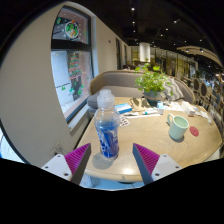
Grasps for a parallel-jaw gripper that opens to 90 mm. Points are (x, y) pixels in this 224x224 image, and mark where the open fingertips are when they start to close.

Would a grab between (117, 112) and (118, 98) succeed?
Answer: No

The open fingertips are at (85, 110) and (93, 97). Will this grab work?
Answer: No

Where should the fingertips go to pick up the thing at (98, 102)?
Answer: [[93, 104], [120, 103]]

